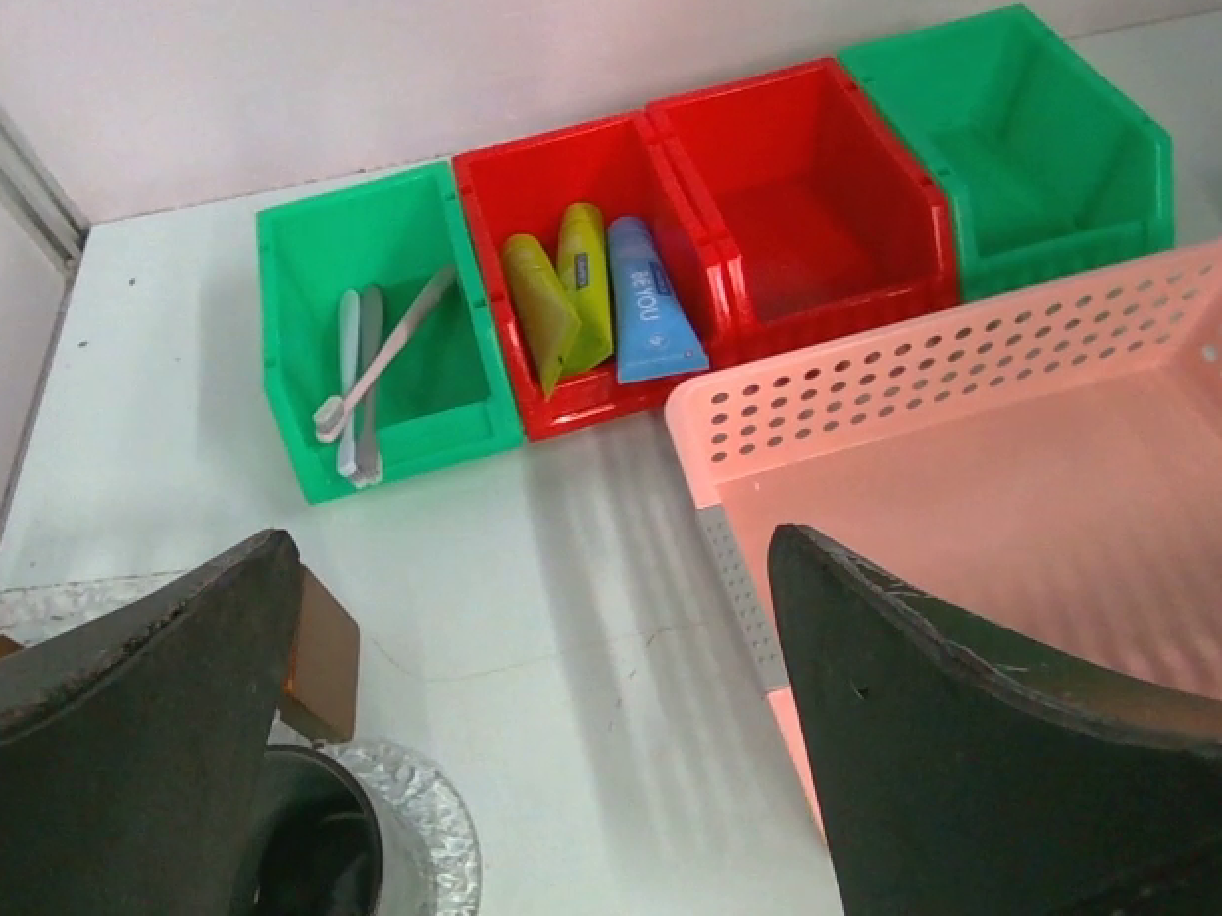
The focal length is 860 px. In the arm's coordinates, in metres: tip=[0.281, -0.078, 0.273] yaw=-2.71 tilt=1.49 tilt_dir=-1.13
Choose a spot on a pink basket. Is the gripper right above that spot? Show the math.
Pink basket: pixel (1075, 448)
Spot straight below the gripper: (634, 844)
Offset right in the picture ~ 0.238 m
Offset up in the picture ~ 0.178 m
Picture right, in the arm's axes = (cos(yaw), sin(yaw)) = (cos(-2.71), sin(-2.71)) = (-0.908, -0.418)
Picture up, in the arm's axes = (-sin(yaw), cos(yaw)) = (0.418, -0.908)
Move = offset right * picture right + offset up * picture up = 0.238 * (-0.908, -0.418) + 0.178 * (0.418, -0.908) = (-0.142, -0.261) m
New position = tip + move = (0.281, -0.078) + (-0.142, -0.261) = (0.139, -0.339) m
Distance to move = sqrt((-0.142)**2 + (-0.261)**2) = 0.297 m
Lined up (within 0.02 m)? 0.297 >= 0.02, so no
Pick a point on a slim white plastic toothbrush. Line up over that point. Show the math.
Slim white plastic toothbrush: pixel (332, 414)
Spot straight below the gripper: (634, 844)
Offset right in the picture ~ -0.137 m
Offset up in the picture ~ 0.195 m
Picture right, in the arm's axes = (cos(yaw), sin(yaw)) = (cos(-2.71), sin(-2.71)) = (-0.908, -0.418)
Picture up, in the arm's axes = (-sin(yaw), cos(yaw)) = (0.418, -0.908)
Move = offset right * picture right + offset up * picture up = -0.137 * (-0.908, -0.418) + 0.195 * (0.418, -0.908) = (0.206, -0.120) m
New position = tip + move = (0.281, -0.078) + (0.206, -0.120) = (0.487, -0.198) m
Distance to move = sqrt(0.206**2 + (-0.120)**2) = 0.238 m
Lined up to begin with (within 0.02 m)? 0.238 >= 0.02, so no
